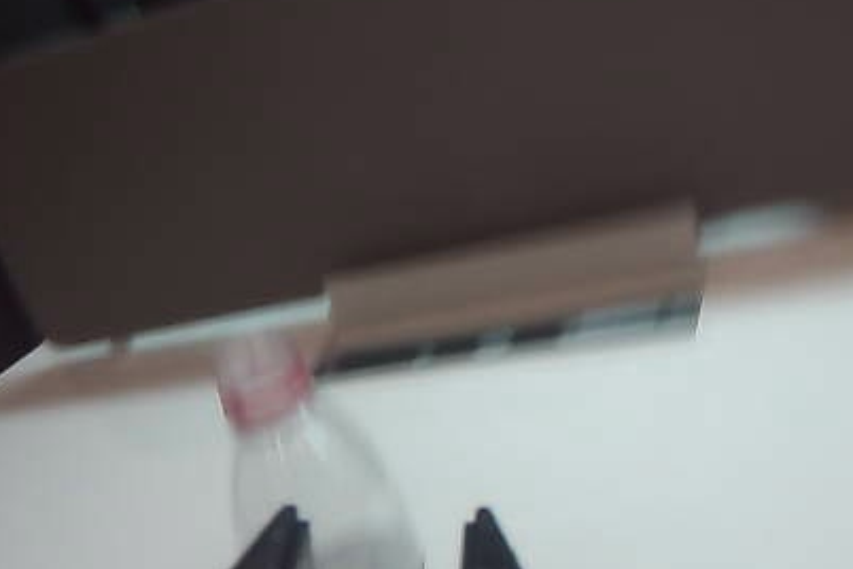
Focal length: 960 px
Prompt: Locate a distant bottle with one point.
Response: column 321, row 502

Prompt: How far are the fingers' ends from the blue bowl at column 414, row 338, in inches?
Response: I don't see any blue bowl in this image.

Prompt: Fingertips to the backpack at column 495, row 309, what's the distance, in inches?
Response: I can't find the backpack in this picture.

